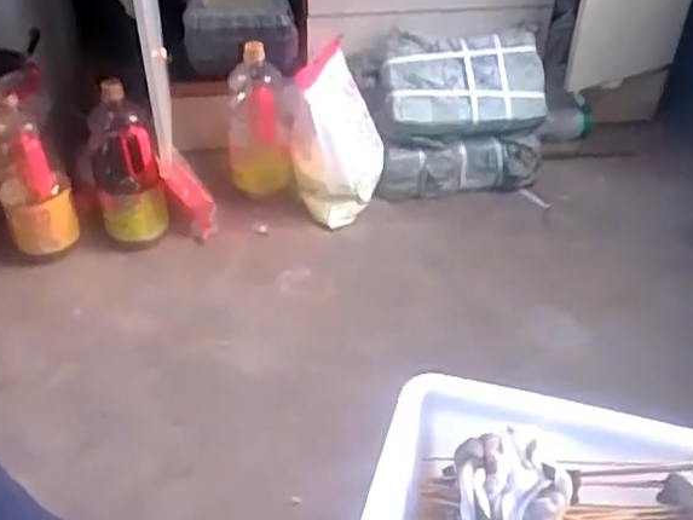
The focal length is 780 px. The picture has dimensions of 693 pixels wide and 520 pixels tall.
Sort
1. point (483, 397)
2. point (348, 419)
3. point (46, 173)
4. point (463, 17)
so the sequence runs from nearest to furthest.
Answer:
point (483, 397), point (348, 419), point (46, 173), point (463, 17)

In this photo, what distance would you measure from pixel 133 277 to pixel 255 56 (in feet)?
1.27

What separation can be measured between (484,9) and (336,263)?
46.2 centimetres

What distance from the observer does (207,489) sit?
101.6cm

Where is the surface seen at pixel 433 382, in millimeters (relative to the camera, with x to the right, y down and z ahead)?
(72, 102, 651)

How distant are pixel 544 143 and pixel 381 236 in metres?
0.50

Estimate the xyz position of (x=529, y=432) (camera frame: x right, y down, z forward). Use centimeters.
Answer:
(14.4, 13.6, 61.8)

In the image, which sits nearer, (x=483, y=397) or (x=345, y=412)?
(x=483, y=397)

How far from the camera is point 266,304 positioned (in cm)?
113.8

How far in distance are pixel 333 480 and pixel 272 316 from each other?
25.8 cm

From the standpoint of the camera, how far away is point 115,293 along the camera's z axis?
1.15 m

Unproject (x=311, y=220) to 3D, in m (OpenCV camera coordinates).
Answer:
(-0.059, -0.066, 1.319)

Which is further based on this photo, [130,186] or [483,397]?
[130,186]

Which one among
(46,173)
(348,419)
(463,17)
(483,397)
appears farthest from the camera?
(463,17)

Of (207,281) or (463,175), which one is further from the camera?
(463,175)

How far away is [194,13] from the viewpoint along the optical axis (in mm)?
1270

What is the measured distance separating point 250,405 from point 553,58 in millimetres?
1002

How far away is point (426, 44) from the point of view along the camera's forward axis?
4.324 feet

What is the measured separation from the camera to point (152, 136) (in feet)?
3.93

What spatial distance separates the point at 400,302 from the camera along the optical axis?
1135 millimetres

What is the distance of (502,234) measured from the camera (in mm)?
1296

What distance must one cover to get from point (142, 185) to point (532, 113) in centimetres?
70.4

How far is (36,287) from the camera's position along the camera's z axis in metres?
1.17
